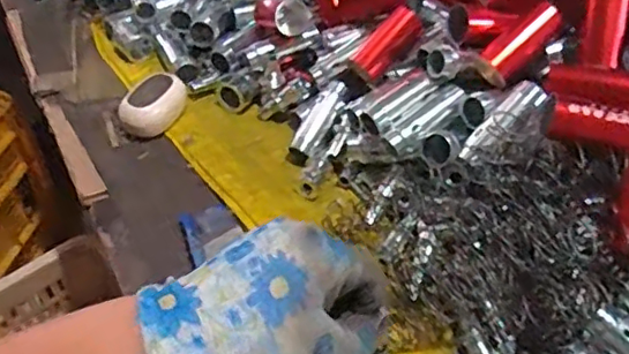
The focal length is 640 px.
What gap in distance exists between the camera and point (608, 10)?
44.4cm

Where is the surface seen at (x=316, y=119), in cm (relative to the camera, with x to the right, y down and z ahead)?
(0.2, -4.8, 53.1)

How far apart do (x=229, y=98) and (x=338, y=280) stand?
285mm

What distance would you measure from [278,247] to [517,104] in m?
0.22

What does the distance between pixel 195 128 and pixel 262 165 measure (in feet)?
0.24

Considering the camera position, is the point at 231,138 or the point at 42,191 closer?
the point at 231,138

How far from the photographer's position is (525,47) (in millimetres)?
460

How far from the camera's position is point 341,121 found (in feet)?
1.73

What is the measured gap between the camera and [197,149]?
538 mm

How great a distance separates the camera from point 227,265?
31.3cm

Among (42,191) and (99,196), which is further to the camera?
(42,191)

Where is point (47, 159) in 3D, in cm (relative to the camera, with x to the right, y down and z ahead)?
(-48.9, -3.2, 117.9)

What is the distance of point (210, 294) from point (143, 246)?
184 mm

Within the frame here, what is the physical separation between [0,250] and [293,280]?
0.84 m

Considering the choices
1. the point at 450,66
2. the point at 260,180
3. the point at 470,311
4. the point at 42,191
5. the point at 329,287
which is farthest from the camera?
the point at 42,191

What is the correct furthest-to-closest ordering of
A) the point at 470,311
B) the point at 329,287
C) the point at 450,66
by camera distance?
the point at 450,66
the point at 470,311
the point at 329,287

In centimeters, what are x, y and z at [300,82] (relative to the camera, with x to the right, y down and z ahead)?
(-1.2, -8.2, 55.5)

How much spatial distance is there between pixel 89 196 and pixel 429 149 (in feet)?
0.86

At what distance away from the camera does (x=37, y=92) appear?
58.4 centimetres

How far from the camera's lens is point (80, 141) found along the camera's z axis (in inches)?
21.50

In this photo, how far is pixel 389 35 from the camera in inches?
20.54

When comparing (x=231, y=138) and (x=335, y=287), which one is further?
(x=231, y=138)

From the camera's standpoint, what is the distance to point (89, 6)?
2.218 feet
